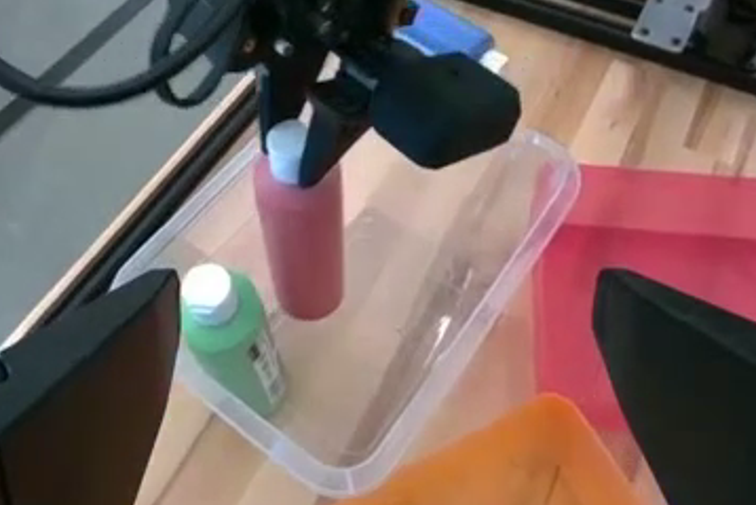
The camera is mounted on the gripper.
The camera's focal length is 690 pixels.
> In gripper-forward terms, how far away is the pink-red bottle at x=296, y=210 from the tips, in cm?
24.7 centimeters from the fingertips.
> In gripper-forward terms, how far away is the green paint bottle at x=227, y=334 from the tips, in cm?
22.2 centimeters from the fingertips.
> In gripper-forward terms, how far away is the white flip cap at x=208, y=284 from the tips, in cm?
22.6 centimeters from the fingertips.
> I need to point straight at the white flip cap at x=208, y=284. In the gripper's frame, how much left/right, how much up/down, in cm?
Shift 7.5 centimeters left and 12.3 centimeters down.
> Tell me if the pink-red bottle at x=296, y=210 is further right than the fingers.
no
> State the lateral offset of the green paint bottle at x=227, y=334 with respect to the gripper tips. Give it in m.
Should be 0.066 meters left.
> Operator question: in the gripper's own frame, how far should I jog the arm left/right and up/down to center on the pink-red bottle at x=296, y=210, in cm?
You'd move 2.8 centimeters left and 8.9 centimeters down.
